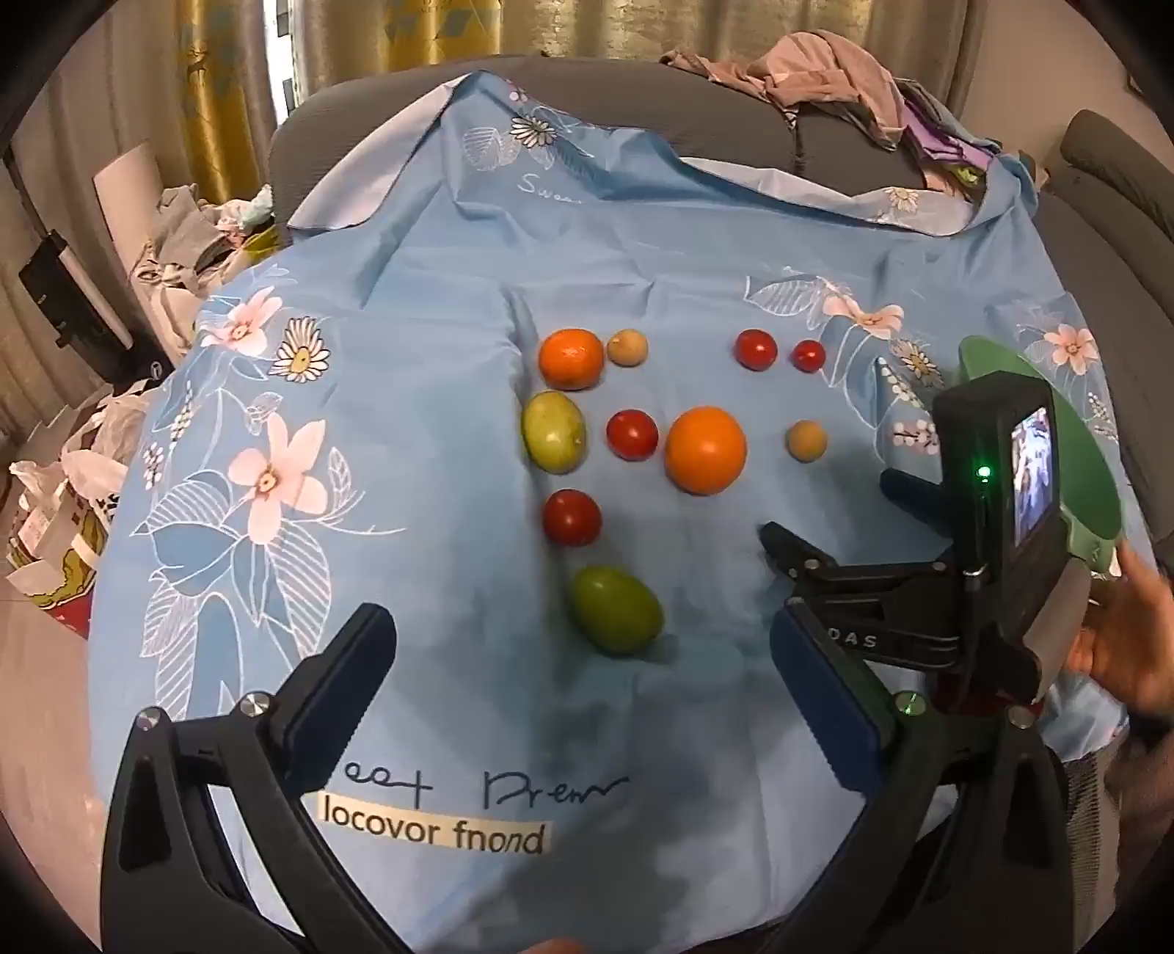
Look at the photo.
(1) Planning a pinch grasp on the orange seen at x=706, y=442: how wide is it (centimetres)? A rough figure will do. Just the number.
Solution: 4
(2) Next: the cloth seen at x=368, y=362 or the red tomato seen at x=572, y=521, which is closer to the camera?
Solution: red tomato
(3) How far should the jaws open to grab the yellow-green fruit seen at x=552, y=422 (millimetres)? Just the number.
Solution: 33
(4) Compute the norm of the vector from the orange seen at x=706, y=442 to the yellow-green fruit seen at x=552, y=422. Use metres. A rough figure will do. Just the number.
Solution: 0.08
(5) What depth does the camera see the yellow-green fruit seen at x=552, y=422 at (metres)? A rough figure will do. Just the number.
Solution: 0.23
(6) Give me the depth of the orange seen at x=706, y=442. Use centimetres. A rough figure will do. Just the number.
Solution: 21
